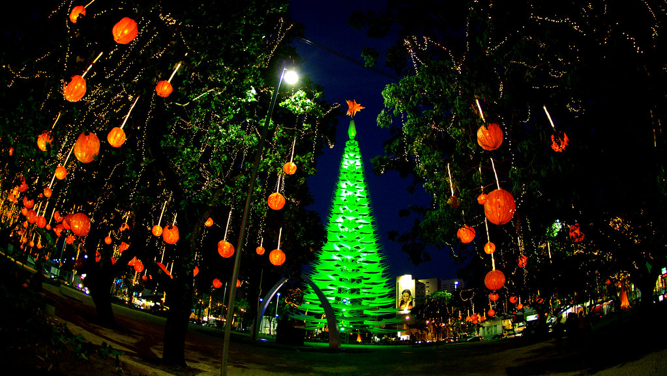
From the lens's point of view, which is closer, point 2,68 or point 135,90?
point 2,68

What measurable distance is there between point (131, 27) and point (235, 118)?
5.31 metres

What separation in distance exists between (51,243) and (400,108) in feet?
38.5

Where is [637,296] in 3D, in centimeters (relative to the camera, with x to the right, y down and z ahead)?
(2756, 985, 3462)

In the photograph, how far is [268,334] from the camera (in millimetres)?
40469

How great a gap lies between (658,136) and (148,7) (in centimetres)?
931

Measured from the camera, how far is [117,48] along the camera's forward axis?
8000 millimetres

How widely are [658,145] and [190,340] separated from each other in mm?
19142

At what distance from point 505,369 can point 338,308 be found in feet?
43.2

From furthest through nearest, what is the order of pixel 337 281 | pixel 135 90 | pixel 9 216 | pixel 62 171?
1. pixel 337 281
2. pixel 9 216
3. pixel 62 171
4. pixel 135 90

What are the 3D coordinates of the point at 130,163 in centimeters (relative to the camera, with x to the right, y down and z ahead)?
(-507, -61, 951)

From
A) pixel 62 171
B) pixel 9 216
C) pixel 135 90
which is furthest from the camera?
pixel 9 216

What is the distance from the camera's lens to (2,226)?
31.0ft

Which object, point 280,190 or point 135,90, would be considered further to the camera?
point 280,190

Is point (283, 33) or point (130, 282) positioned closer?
point (283, 33)

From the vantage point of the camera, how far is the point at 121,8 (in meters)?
7.41

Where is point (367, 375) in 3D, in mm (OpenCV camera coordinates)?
(1060, 5862, 11938)

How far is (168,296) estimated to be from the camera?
10.6 m

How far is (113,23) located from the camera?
7.13m

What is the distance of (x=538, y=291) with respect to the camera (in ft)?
90.4

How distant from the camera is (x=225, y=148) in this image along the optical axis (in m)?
11.4

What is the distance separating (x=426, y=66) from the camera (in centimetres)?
1155

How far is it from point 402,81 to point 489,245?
258 inches
